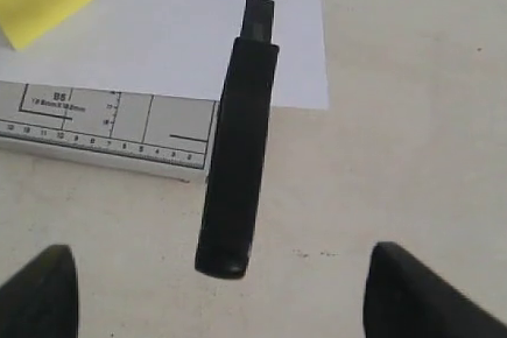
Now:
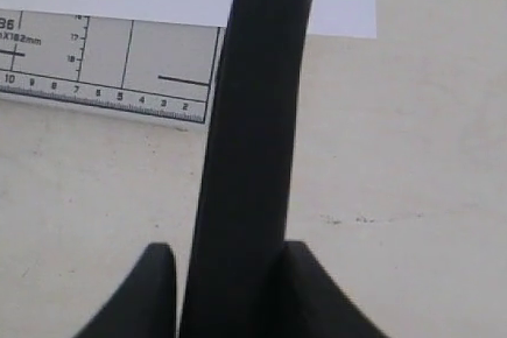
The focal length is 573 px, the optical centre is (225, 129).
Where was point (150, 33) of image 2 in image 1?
[165, 104]
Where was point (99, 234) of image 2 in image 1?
[117, 264]
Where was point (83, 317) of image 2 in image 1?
[101, 332]
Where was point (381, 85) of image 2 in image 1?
[337, 150]
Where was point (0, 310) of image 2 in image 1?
hidden
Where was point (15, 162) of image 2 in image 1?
[53, 205]
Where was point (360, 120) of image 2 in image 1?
[322, 176]
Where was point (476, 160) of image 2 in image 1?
[411, 207]
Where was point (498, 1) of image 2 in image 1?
[419, 91]
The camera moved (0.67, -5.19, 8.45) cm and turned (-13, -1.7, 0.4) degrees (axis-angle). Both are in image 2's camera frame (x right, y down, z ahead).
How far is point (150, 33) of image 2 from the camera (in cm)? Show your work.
Same point in image 1: (165, 104)
Lens distortion: small
With the camera's turn undone = (165, 104) rotated by (13, 1.7, -0.4) degrees = (180, -29)
Shift in y = -29 - 33 = -62 px
Pixels from centre = -29 - 129 = -158 px
Depth = (focal length * move down - pixels from centre * move ahead) / shift = (573 * (-5.19) - (-158) * 8.45) / (-62) = (-2973.87 - (-1335.1)) / (-62) = -1638.77 / (-62) = 26.4 cm
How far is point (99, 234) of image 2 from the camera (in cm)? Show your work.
Same point in image 1: (117, 264)
Lens distortion: small
With the camera's turn undone = (117, 264) rotated by (13, 1.7, -0.4) degrees = (138, 132)
Shift in y = 132 - 234 = -102 px
Pixels from centre = 132 - 129 = 3 px
Depth = (focal length * move down - pixels from centre * move ahead) / shift = (573 * (-5.19) - 3 * 8.45) / (-102) = (-2973.87 - 25.35) / (-102) = -2999.22 / (-102) = 29.4 cm
